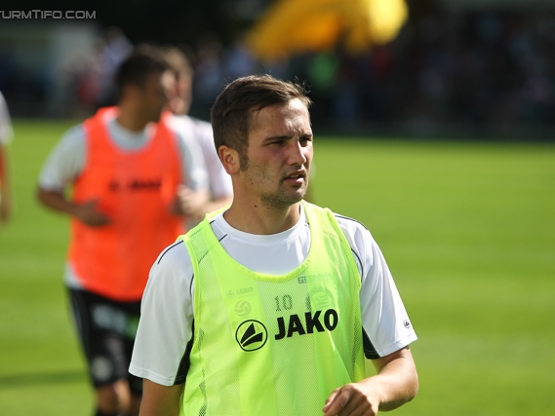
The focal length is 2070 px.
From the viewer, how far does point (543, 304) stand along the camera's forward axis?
22755 millimetres

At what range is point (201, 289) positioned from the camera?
6992 millimetres

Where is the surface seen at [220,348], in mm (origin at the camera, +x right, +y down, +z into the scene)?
(-191, 475, 6992)

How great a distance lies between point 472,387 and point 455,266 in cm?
1024

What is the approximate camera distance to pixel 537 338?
784 inches

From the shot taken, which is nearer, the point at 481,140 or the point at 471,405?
the point at 471,405

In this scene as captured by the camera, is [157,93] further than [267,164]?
Yes

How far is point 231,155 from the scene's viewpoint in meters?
7.30

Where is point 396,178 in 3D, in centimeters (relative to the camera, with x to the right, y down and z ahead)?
(263, -65, 4572)

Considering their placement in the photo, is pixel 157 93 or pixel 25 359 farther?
pixel 25 359

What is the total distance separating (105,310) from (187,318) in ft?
17.8

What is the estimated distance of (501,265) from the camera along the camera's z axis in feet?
89.6

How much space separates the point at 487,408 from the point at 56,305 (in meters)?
8.37

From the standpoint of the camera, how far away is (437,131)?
68.0 m

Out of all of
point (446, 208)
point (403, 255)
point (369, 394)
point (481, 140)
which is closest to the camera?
point (369, 394)

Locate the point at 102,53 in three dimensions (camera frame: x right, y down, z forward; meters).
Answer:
(-6.27, -5.57, 74.24)

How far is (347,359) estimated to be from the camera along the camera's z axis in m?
7.23

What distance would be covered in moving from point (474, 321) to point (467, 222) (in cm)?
1333

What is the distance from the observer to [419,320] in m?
21.3

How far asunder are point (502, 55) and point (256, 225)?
209 feet

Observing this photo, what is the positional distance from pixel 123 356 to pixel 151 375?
17.3 ft

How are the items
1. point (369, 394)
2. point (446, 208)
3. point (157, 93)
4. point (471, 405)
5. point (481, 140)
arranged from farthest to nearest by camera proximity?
point (481, 140) → point (446, 208) → point (471, 405) → point (157, 93) → point (369, 394)

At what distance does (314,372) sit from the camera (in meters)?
6.99
